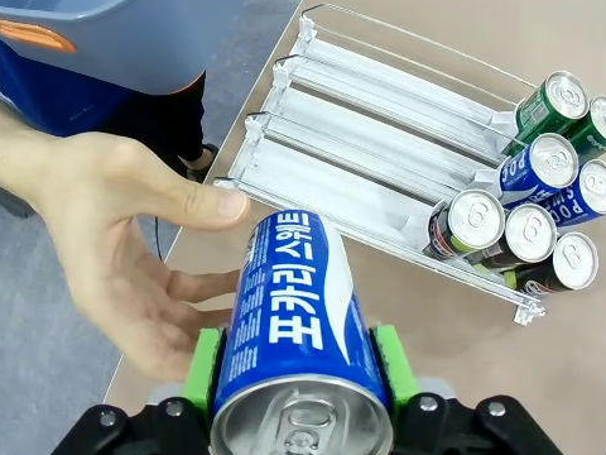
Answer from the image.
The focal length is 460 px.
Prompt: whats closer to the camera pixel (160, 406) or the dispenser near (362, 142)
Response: Should be pixel (160, 406).

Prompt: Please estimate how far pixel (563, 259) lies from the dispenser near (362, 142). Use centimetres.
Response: They're about 25.3 centimetres apart.

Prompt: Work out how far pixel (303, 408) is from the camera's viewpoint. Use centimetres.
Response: 11.0 centimetres, roughly.

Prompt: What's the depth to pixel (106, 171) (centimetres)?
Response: Its depth is about 20.1 centimetres.

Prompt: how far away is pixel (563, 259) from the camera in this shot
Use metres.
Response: Estimated at 0.356 metres.

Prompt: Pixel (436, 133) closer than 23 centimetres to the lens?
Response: No

